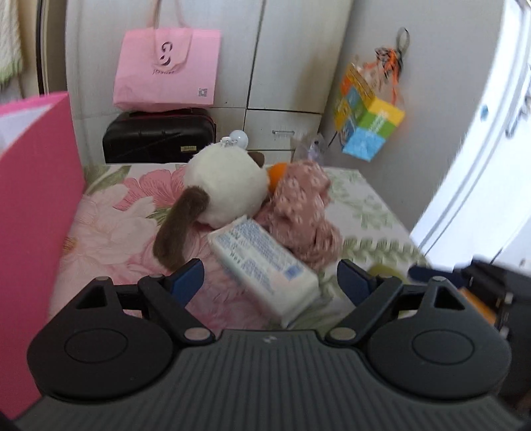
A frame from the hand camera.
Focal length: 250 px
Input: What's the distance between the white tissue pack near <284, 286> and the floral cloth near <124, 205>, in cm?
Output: 17.4
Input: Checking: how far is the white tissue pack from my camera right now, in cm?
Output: 15.9
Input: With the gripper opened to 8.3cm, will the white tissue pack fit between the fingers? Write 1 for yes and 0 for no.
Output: 1
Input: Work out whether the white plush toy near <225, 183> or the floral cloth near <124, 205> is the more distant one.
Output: floral cloth
